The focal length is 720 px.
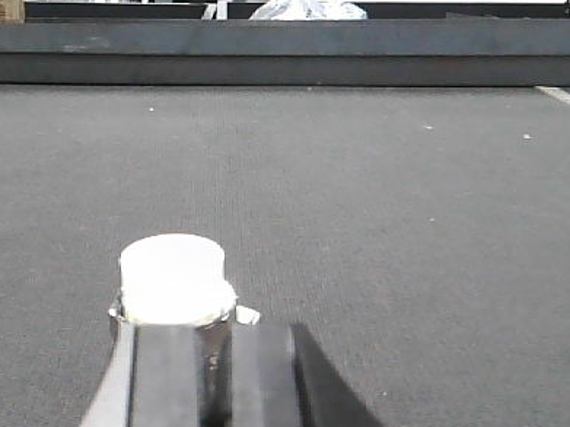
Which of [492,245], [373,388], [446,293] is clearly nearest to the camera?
[373,388]

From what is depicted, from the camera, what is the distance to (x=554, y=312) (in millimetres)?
451

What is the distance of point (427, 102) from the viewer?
34.38 inches

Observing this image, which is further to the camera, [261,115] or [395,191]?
[261,115]

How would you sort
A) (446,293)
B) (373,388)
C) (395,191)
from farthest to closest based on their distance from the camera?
1. (395,191)
2. (446,293)
3. (373,388)

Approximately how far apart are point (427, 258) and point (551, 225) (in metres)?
0.12

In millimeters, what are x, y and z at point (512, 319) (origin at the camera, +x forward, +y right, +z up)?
(442, 131, -62)

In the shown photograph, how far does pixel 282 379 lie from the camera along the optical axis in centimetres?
9.6

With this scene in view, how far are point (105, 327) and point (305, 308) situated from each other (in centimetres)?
11.9

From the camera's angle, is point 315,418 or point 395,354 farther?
point 395,354

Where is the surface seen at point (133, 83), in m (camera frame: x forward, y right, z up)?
(0.901, -0.193, 0.166)

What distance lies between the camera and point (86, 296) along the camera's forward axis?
1.450 ft

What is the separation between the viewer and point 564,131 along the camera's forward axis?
780 mm

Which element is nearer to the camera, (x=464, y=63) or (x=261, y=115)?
(x=261, y=115)

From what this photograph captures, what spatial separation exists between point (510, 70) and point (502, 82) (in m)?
0.02

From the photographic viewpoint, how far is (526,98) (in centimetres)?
89.9

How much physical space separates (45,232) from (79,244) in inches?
1.33

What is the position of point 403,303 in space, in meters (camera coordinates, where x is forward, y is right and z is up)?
(0.452, 0.071, -0.055)

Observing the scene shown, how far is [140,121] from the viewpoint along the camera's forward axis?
0.77m

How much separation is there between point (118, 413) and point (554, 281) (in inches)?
17.32

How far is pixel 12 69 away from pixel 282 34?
0.34 metres

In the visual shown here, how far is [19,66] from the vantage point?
2.881 feet

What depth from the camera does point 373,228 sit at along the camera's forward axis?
0.55 m
